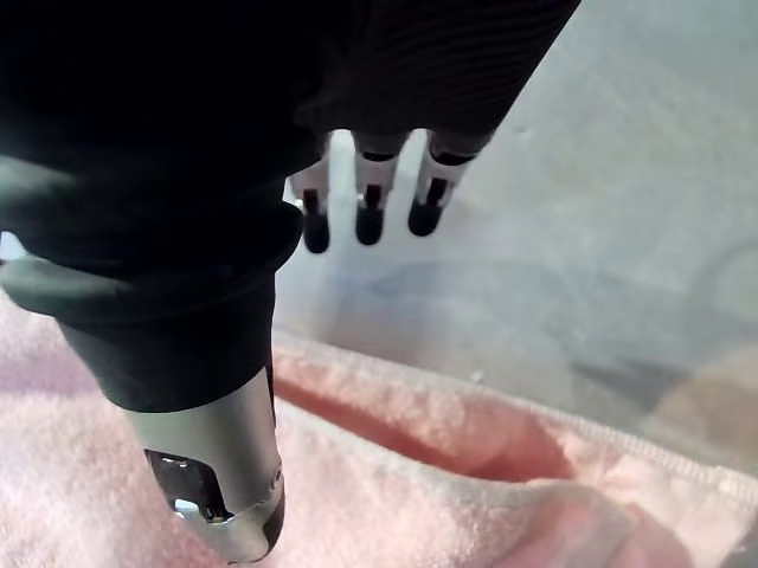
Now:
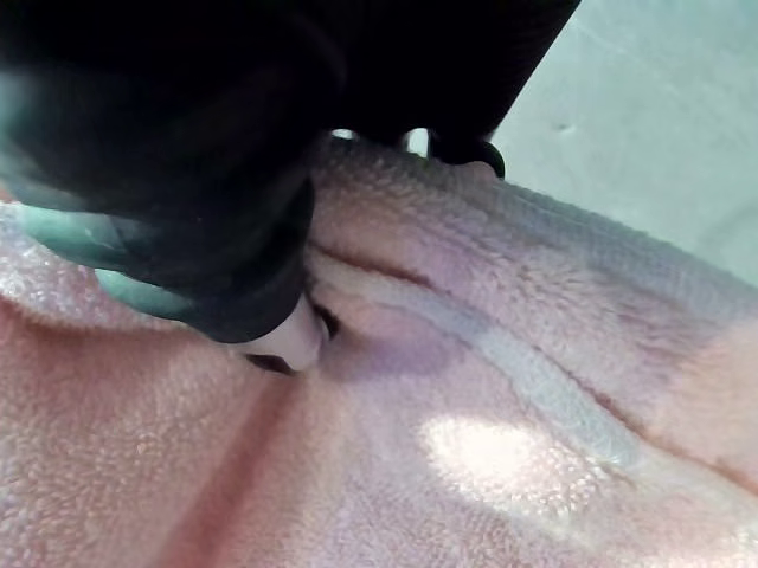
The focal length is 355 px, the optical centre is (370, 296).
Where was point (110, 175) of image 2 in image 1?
on the gripper
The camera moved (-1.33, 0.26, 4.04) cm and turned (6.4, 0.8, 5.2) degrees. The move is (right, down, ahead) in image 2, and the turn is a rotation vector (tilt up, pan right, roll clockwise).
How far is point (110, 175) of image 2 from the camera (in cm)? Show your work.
Match in image 1: it moves with the camera, so can't triangulate
Estimated depth ≈ 4.6 cm
